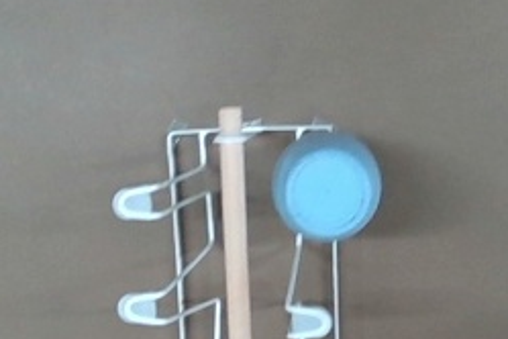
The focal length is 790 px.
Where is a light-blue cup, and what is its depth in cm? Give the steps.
Location: (325, 174)
Opposite edges: (272, 185), (380, 185)
Span in pixels = 380 - 272 = 108 px
Real span ~ 6.7 cm
Depth = focal length * real span / span in pixels = 790 * 6.7 / 108 = 49.0 cm
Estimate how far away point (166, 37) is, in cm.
62.4
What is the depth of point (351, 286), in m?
0.651
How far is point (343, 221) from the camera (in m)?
0.479
